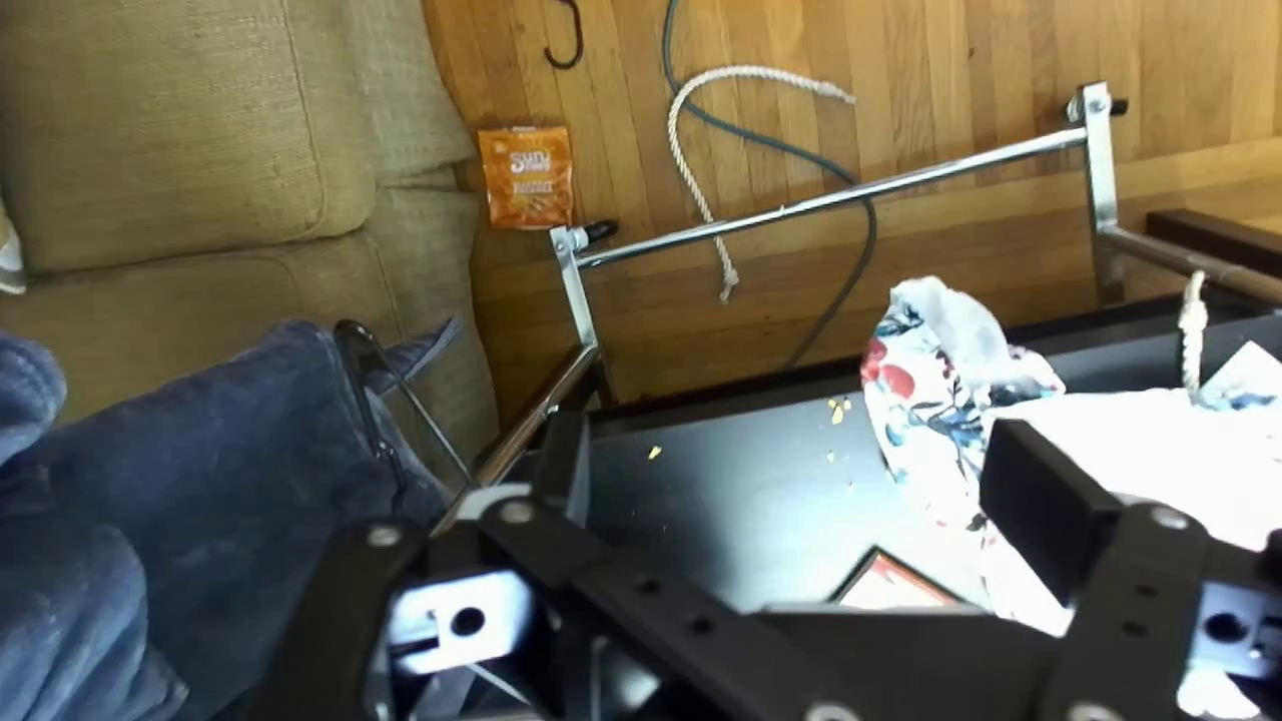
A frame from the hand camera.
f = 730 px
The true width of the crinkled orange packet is 13.7 cm.
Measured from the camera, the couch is 72.0 cm away.
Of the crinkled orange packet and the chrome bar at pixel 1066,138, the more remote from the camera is the crinkled orange packet.
